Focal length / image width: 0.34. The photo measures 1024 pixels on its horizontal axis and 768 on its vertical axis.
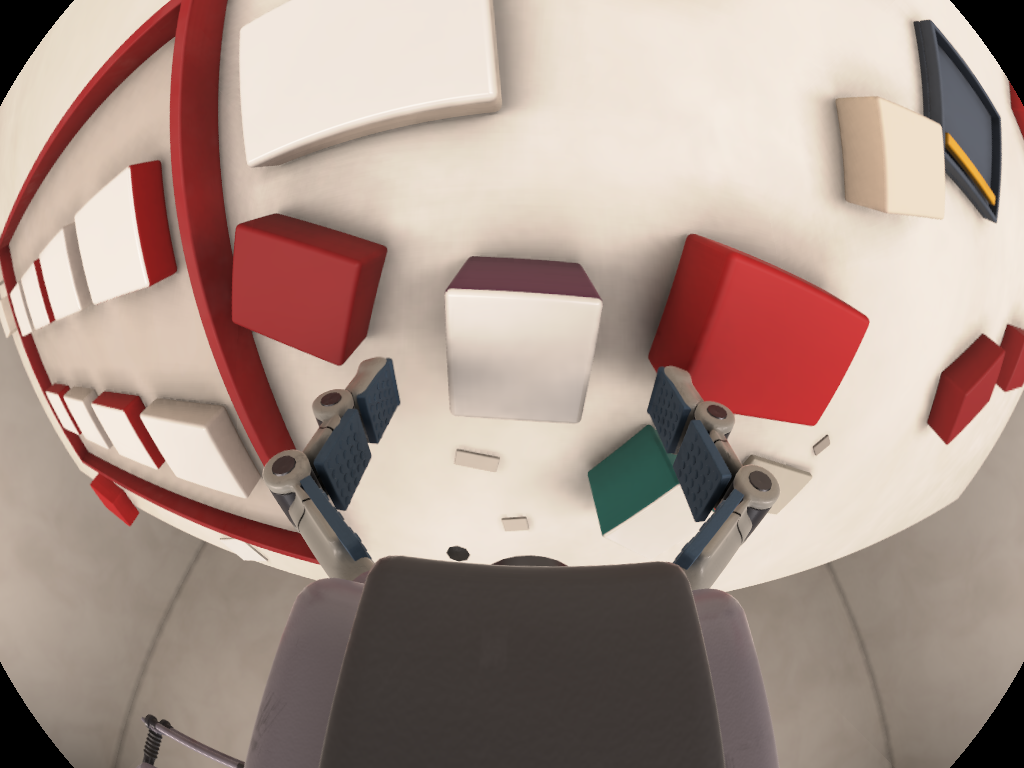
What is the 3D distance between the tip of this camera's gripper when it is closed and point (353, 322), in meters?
0.093

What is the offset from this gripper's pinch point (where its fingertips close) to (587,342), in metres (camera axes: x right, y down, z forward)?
(0.024, -0.016, -0.007)

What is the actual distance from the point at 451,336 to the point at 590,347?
0.178 feet

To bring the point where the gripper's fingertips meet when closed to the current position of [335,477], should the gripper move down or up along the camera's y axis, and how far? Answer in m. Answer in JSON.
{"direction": "down", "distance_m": 0.027}

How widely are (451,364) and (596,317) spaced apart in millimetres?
60

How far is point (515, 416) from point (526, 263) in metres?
0.073

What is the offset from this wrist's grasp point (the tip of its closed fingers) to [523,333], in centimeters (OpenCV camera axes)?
(-0.1, -1.9, -0.8)

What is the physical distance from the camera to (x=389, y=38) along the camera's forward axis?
0.293 feet

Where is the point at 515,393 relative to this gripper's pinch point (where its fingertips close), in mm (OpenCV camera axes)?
(-4, 4, 7)

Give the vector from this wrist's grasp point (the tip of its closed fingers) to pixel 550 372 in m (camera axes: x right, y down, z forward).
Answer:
(0.010, -0.005, 0.001)

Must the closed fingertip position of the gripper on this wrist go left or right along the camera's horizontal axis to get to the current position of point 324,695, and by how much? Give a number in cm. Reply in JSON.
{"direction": "left", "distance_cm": 3.0}

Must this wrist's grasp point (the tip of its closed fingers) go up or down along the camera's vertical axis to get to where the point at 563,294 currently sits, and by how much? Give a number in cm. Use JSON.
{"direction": "up", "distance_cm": 3.3}

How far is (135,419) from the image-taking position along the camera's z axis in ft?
0.752

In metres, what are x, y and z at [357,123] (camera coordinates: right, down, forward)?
(-0.067, -0.112, 0.112)

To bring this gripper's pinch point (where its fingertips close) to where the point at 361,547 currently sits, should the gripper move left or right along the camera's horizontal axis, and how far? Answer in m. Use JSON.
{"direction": "left", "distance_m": 0.039}

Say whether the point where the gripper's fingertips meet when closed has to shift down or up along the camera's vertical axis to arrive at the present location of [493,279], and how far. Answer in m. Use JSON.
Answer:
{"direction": "up", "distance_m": 0.042}

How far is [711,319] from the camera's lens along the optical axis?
0.135 metres

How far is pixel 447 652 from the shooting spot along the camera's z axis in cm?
2.2

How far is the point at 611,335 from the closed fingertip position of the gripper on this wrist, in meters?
0.081

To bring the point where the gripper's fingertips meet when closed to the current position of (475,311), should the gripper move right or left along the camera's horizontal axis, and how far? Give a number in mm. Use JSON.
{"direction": "left", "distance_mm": 19}
